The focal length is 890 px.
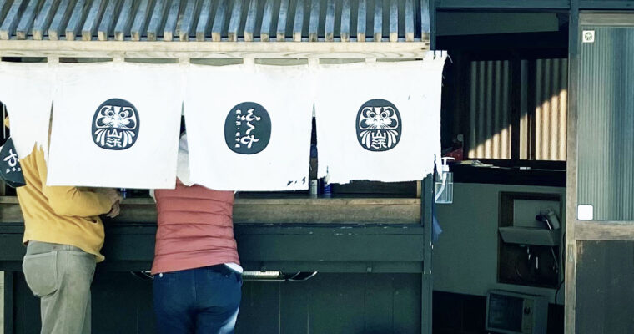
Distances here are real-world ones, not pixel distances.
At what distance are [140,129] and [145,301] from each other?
1.72 m

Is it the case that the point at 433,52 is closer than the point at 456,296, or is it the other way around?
the point at 433,52

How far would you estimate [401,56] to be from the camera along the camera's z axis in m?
6.12

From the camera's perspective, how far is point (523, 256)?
30.0 ft

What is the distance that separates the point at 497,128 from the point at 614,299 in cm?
293

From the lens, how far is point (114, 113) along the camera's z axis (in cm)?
600

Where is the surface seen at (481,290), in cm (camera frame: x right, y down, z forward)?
(173, 130, 932)

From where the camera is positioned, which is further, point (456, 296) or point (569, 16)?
point (456, 296)

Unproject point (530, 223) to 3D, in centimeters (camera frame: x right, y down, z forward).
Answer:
(218, 57, 905)

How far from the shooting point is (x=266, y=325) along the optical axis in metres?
7.06

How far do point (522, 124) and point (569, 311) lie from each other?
2.82 metres

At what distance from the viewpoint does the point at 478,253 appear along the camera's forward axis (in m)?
9.33

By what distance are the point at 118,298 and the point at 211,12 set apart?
243cm

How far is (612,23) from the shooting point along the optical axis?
6965 millimetres

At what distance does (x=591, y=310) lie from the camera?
7.03 metres

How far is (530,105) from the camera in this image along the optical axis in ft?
30.6

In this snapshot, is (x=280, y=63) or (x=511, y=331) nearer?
(x=280, y=63)

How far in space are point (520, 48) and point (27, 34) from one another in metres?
5.23

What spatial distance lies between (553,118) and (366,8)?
358cm

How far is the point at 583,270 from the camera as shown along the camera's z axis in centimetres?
702

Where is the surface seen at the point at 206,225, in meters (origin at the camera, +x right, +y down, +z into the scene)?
(-0.72, 0.38, 5.79)
